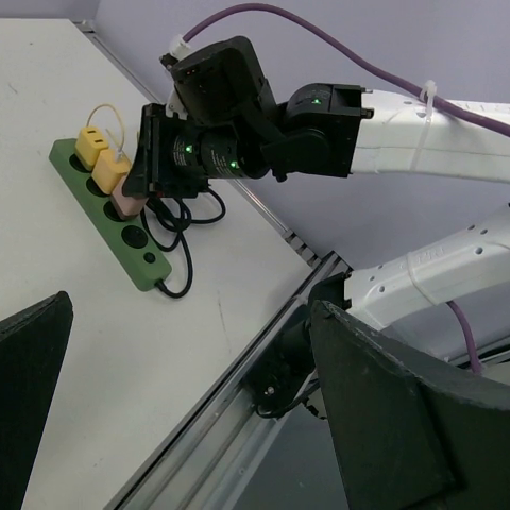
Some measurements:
Please tell me the depth of the green power strip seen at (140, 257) as seen from the camera.
(A) 25.9 centimetres
(B) 53.9 centimetres
(C) 6.0 centimetres
(D) 12.4 centimetres
B
If you want to line up with the green power strip, is it a left or a right move?
(A) right
(B) left
B
How far in front of the end effector tip, along its axis, is the yellow plug seen at (91, 142)?
(A) 37.6 centimetres
(B) 23.1 centimetres
A
does the tool need to go right to center on the yellow plug seen at (91, 142)
(A) No
(B) Yes
A
